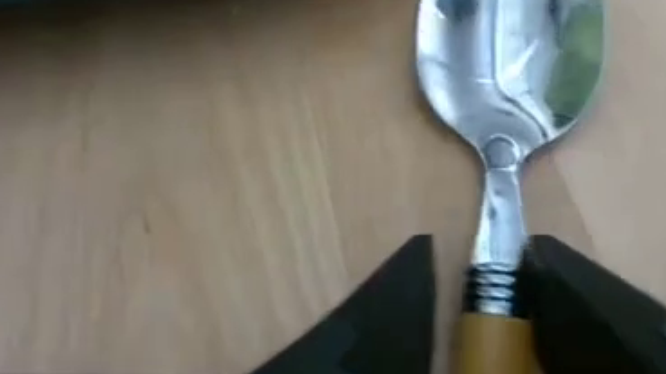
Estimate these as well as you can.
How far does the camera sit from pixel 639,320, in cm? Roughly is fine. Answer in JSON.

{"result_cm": 7}

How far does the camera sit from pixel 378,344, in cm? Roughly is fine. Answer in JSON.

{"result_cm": 7}

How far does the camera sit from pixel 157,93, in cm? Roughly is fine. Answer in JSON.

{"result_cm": 12}

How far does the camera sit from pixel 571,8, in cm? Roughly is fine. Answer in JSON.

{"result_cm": 11}

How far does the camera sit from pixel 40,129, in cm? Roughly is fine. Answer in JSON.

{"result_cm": 11}

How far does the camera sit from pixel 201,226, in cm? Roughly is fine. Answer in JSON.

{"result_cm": 10}

